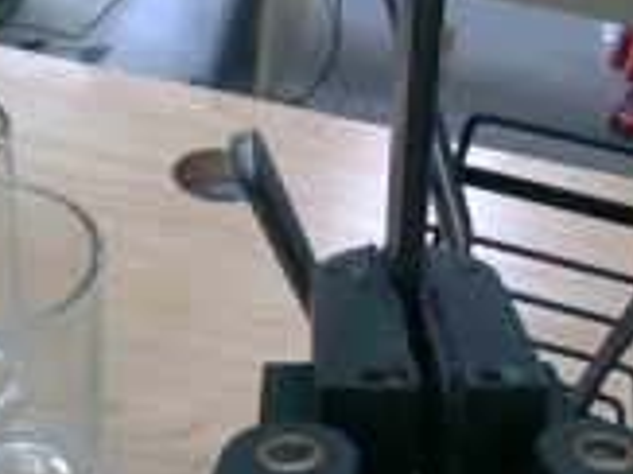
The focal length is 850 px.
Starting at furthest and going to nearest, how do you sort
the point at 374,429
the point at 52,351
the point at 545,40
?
the point at 545,40 → the point at 52,351 → the point at 374,429

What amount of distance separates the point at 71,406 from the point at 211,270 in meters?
0.17

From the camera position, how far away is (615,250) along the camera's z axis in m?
0.44

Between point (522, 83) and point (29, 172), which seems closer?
point (29, 172)

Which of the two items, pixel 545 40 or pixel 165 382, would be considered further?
pixel 545 40

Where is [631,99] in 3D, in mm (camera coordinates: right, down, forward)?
(775, -339, 2078)

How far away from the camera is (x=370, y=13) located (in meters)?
2.22

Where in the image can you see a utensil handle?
(413,75)

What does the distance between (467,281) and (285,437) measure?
34 mm

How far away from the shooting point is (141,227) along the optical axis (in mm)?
401

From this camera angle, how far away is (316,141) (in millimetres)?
483

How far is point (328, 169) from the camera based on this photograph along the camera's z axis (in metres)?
0.46

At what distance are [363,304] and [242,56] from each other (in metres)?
1.82

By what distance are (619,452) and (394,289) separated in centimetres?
3.4

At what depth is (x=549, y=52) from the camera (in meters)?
2.24

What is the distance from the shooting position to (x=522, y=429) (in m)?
0.08

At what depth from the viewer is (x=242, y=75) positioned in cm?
185.7

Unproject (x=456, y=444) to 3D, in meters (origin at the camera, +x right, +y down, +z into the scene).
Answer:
(0.013, 0.019, 0.077)
